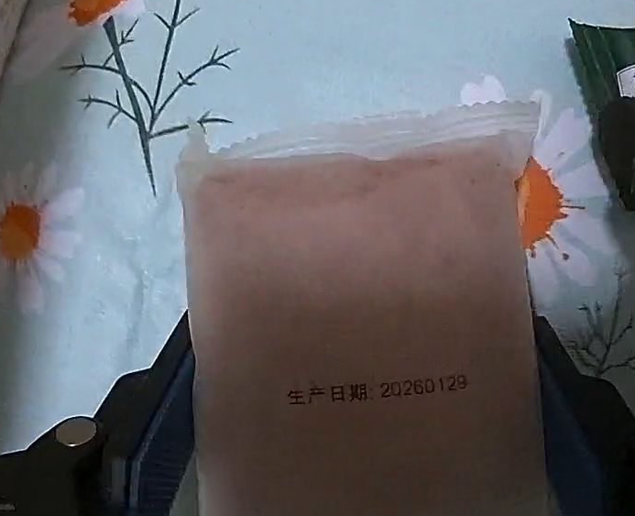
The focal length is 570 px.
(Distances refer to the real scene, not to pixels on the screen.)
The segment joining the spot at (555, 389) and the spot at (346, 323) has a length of 4.1 cm.
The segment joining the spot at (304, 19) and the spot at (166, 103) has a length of 4.4 cm.
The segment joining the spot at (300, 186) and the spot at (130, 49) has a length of 7.2 cm.
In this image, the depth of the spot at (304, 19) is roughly 14.3 cm.
